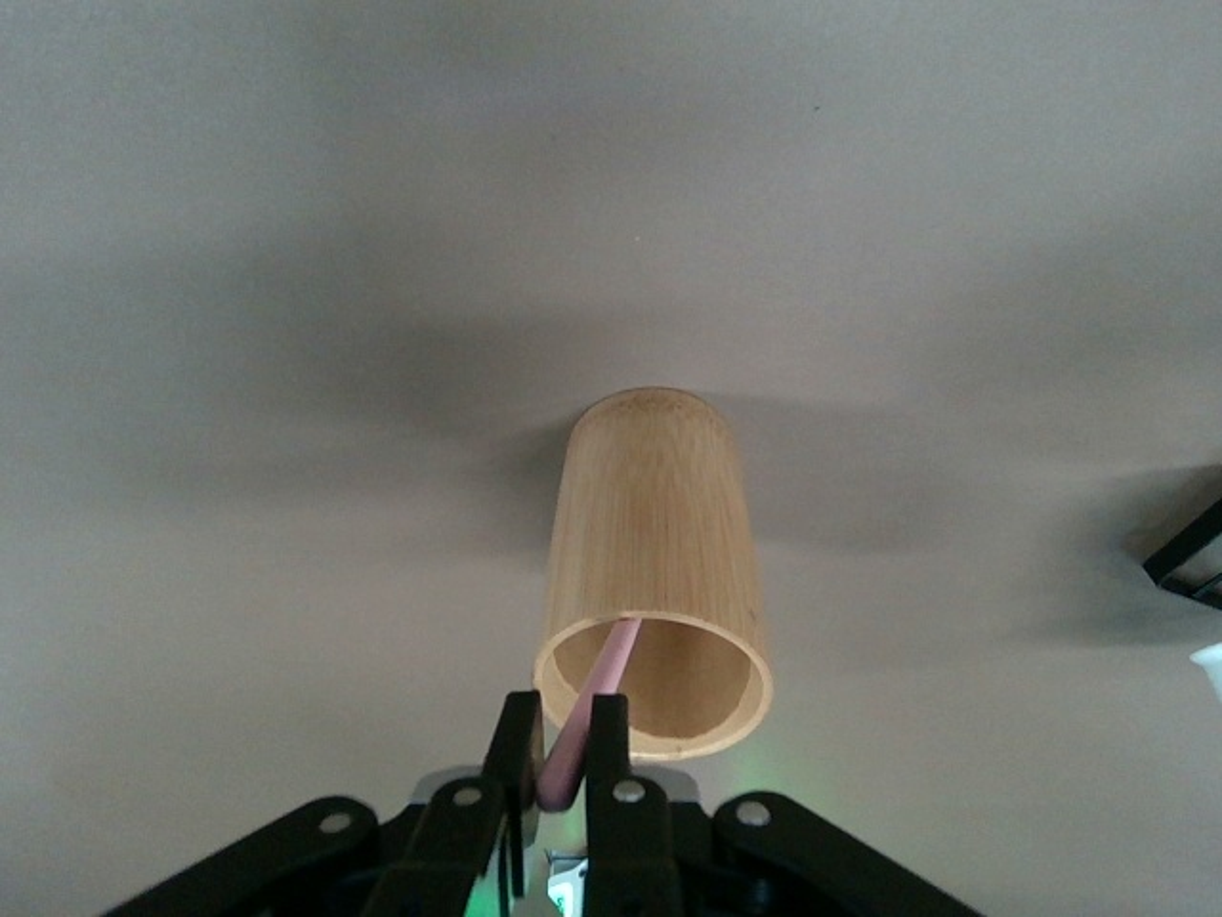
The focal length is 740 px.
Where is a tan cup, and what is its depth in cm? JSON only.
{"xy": [652, 535], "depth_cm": 25.6}
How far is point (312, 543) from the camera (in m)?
0.385
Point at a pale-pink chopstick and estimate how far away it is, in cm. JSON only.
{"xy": [558, 782], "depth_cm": 14.6}
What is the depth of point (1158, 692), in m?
0.440
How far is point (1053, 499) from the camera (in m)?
0.349
